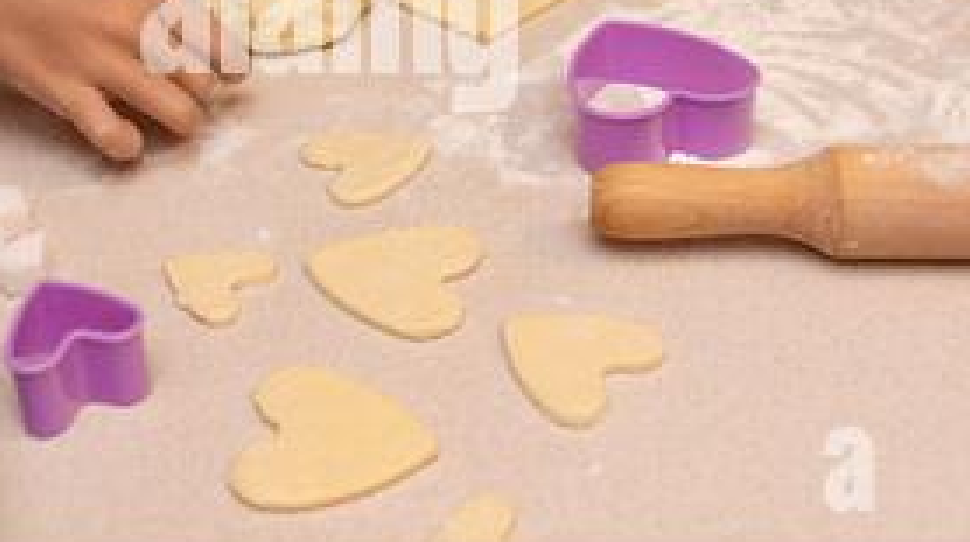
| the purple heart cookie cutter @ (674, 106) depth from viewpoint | 105 centimeters |
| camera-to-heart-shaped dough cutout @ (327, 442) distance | 90 centimeters |
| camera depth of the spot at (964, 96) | 107 centimeters |
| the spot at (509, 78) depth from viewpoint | 111 centimeters |
